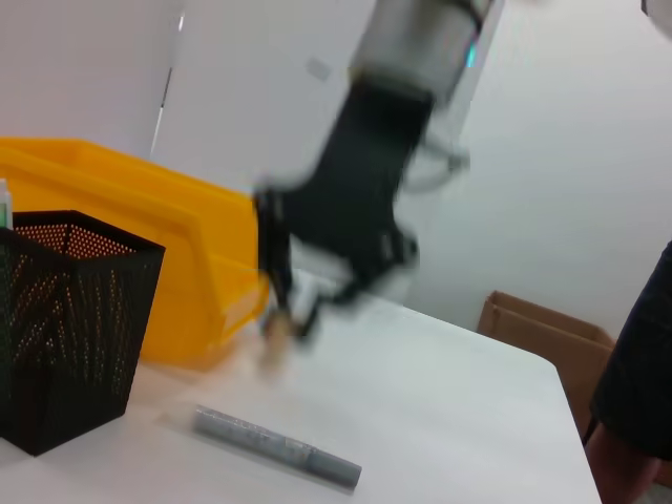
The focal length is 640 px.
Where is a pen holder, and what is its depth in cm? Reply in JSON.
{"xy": [78, 277], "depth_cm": 31.0}
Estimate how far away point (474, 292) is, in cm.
281.9
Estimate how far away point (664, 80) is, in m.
2.515
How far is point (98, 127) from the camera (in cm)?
75.6
